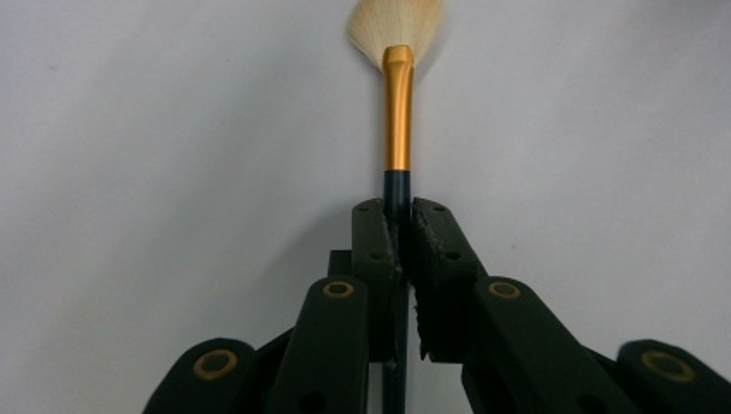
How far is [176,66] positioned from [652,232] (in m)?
0.152

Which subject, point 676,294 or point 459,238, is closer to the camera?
point 459,238

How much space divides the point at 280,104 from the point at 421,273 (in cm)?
6.6

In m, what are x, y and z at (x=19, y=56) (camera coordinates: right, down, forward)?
(-0.103, -0.045, 0.111)

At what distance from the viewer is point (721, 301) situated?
11.1 centimetres

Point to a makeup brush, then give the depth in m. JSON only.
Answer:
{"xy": [397, 112], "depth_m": 0.094}

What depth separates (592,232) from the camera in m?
0.111

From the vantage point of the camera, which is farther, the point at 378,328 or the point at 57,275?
the point at 57,275

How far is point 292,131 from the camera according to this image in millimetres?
111

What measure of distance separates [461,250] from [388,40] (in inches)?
2.21

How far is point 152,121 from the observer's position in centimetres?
11.1

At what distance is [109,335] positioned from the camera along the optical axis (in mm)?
109

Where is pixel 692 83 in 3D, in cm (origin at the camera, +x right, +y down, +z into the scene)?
(10.0, -3.7, 11.3)

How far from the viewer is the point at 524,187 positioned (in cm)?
11.1

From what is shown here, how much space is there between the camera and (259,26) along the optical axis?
112 millimetres

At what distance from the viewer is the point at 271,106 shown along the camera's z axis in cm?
11.1

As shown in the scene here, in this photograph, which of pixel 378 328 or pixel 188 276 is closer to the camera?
pixel 378 328

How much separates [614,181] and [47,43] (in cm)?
17.6
